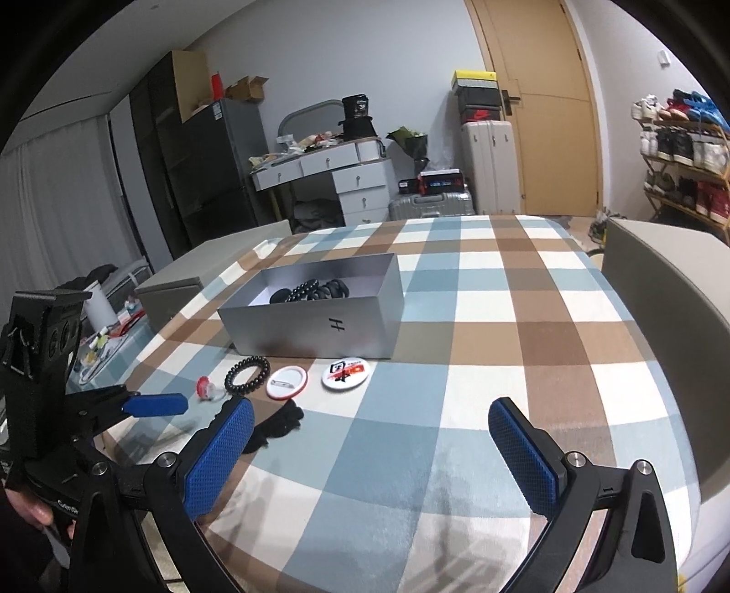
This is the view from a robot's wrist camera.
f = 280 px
Operator: Which has more distance from the camera: the surface at (199, 338) or the surface at (524, 315)?
Robot: the surface at (199, 338)
Operator: Estimate the camera's range to the surface at (285, 85).
Robot: about 1.7 m
Operator: What is the distance between the camera and the surface at (266, 132)?
Robot: about 1.9 m
Operator: Range to the surface at (210, 224)?
Robot: about 2.0 m
